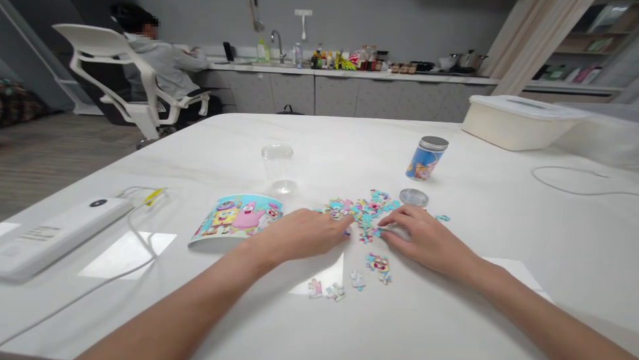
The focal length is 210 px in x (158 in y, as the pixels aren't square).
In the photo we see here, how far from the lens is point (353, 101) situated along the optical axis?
191.0 centimetres

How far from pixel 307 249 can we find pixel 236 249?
7.5 centimetres

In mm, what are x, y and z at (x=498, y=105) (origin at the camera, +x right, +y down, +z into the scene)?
(538, -297, 564)

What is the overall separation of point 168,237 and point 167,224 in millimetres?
38

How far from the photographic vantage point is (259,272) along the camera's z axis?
0.735 ft

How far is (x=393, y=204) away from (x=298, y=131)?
0.41 m

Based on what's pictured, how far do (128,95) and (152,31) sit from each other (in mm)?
652

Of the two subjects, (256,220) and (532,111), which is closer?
(256,220)

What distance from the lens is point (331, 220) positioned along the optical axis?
0.899ft

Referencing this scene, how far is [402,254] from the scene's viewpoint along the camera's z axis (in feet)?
0.94

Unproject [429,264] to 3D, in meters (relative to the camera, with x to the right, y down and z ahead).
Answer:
(0.136, 0.138, 0.256)

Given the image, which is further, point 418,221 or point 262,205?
point 262,205

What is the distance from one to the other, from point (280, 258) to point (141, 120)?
6.755 feet

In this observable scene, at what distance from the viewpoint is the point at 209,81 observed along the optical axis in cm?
202.5

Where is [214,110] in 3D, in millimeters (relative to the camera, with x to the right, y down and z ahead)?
(-1049, -941, 2108)

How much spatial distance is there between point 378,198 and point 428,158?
0.511 ft

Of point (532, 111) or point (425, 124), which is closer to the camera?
point (532, 111)

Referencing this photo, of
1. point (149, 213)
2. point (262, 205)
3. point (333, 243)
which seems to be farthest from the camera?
point (149, 213)

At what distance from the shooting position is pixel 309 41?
195.2 centimetres

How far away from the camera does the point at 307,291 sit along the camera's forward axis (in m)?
0.27

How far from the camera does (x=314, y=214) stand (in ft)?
0.93

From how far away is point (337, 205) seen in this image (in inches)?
15.26

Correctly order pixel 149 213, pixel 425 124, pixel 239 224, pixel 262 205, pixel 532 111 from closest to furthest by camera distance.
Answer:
pixel 239 224 < pixel 262 205 < pixel 149 213 < pixel 532 111 < pixel 425 124
